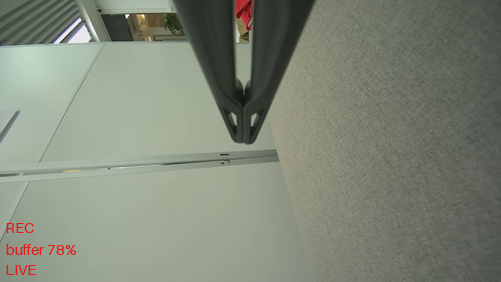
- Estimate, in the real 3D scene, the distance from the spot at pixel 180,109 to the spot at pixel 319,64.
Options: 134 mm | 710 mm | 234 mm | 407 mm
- 710 mm
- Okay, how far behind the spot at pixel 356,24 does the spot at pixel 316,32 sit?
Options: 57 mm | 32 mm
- 57 mm
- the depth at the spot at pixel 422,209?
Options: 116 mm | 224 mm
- 116 mm
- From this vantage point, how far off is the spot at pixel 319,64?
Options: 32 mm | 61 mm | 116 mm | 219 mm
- 219 mm
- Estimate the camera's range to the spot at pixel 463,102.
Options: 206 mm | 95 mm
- 95 mm
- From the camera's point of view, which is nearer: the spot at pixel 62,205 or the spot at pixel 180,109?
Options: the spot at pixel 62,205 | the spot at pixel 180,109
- the spot at pixel 62,205
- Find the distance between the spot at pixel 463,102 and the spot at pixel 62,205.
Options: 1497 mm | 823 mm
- 823 mm
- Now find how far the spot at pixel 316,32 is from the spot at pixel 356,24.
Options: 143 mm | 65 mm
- 65 mm
